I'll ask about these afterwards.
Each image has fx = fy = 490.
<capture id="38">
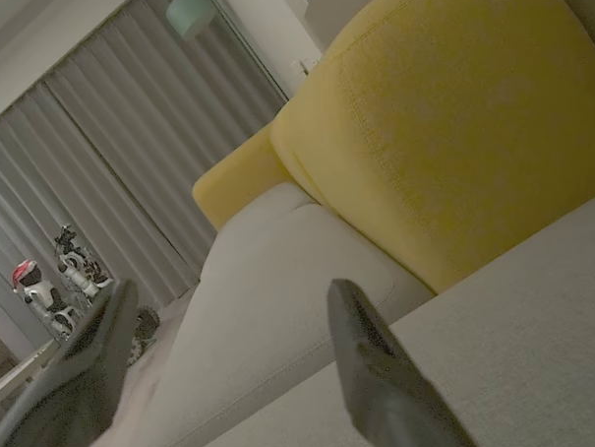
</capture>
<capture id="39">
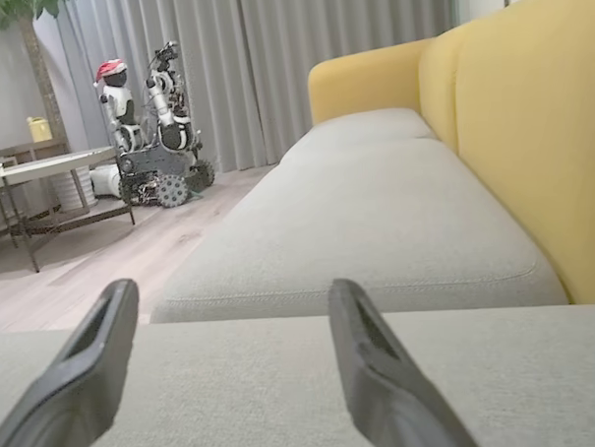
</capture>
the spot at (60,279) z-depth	1.94 metres
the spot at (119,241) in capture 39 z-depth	2.37 metres
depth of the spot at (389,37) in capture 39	3.54 metres
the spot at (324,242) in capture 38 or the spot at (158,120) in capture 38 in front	The spot at (324,242) in capture 38
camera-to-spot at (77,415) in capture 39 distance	0.07 metres
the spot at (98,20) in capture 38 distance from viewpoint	3.57 metres
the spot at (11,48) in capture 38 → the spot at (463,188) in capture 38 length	3.98 metres
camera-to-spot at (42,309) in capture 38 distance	3.49 metres
